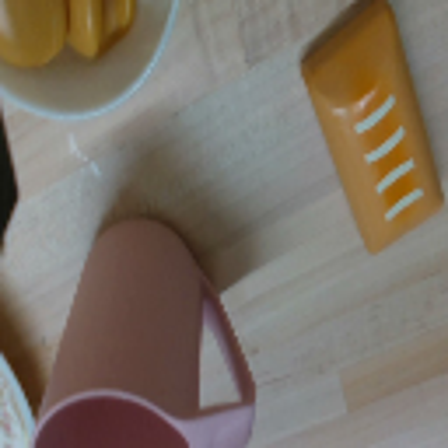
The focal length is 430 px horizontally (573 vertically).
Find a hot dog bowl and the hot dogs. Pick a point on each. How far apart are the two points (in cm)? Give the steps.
Hot dog bowl: at (78, 61), depth ≈ 19.8 cm
Hot dogs: at (78, 26), depth ≈ 19.2 cm
Gap across the image ≈ 1.0 cm
Depth gap = 19.8 - 19.2 = 0.6 cm
Distance = sqrt(gap across the image^2 + depth gap^2) = sqrt(1.0^2 + 0.6^2) = 1.2 cm
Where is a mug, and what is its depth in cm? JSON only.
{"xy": [141, 341], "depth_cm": 19.2}
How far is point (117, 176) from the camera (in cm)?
24.7
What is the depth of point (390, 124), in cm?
22.0
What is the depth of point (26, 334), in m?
0.284
